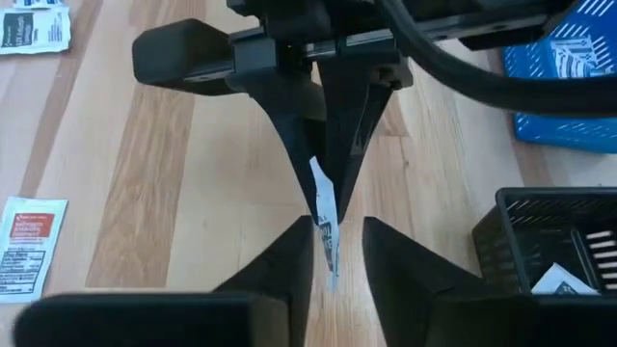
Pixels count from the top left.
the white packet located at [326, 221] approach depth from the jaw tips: 3cm
